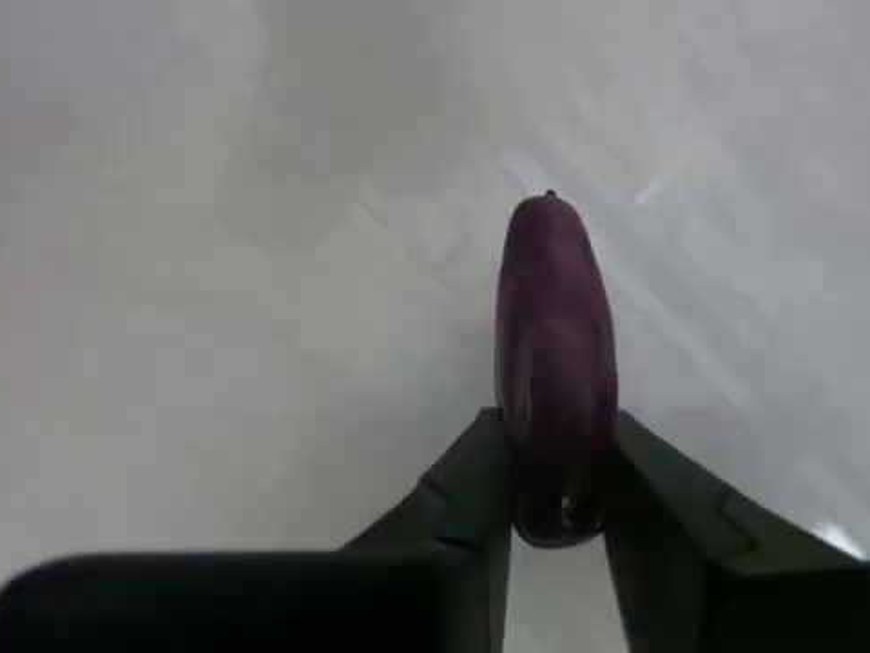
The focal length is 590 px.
[request] How far does the small purple eggplant seen at x=553, y=318 extend at its longest (m)?
[reply] 0.056 m.
[request] What's the minimum gripper opening that fits around the small purple eggplant seen at x=553, y=318 (m)?
[reply] 0.018 m.
[request] Can you tell how far the small purple eggplant seen at x=553, y=318 is from the camera (m)?
[reply] 0.087 m.
